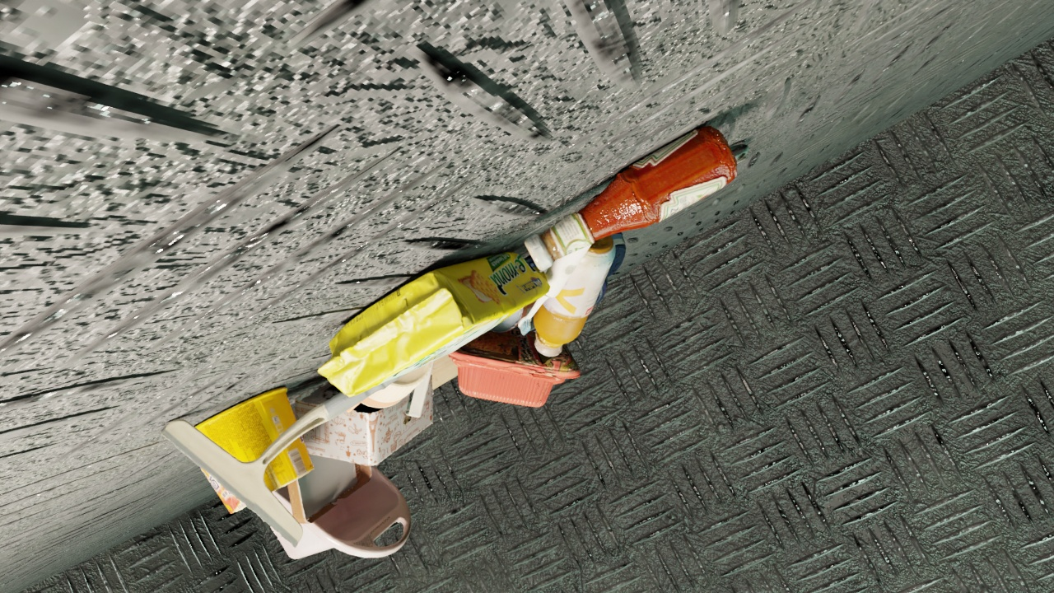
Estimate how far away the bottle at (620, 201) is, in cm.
70.8
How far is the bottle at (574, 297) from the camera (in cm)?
92.0
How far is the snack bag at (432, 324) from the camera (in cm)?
76.9
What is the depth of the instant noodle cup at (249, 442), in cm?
92.0
